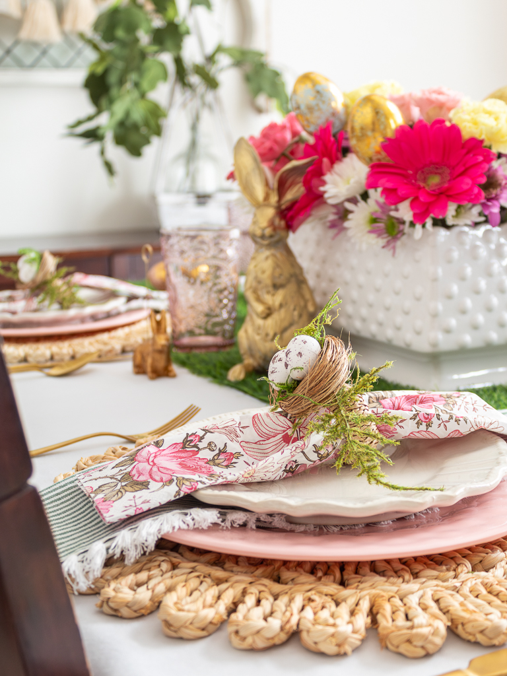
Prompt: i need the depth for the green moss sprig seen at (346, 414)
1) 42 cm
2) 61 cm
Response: 2)

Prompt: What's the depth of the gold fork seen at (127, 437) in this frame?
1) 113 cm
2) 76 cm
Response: 2)

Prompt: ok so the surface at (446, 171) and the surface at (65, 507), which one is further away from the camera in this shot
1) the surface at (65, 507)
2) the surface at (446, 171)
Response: 2)

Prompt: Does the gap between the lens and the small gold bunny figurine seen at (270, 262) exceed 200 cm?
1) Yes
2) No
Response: 2)

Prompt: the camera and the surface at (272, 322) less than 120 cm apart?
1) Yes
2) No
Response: 1)

